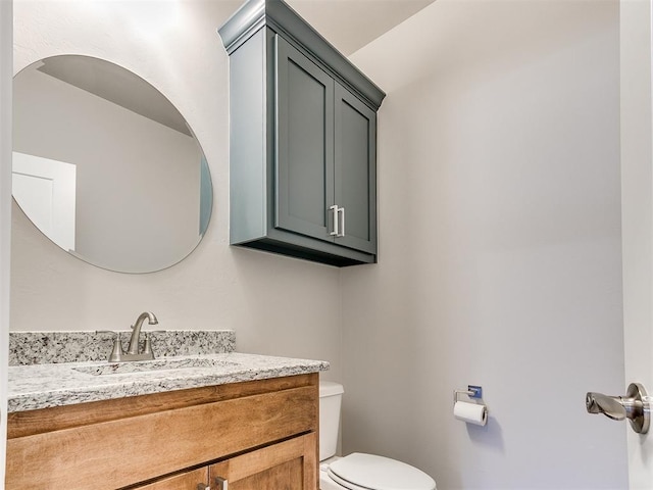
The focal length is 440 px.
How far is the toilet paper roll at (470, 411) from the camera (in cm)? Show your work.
Edge pixels: (453, 409), (487, 415)
Physical span ≈ 14.3 cm
Apparent span = √((487 - 453)² + (415 - 409)²) = 35 px
Distance from the camera = focal length × physical span / apparent span = 440 × 14.3 / 35 = 179.8 cm
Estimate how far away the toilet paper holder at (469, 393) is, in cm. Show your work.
Edge pixels: (453, 393), (482, 393)
Physical span ≈ 12.3 cm
Apparent span = 482 - 453 = 29 px
Distance from the camera = focal length × physical span / apparent span = 440 × 12.3 / 29 = 186.6 cm
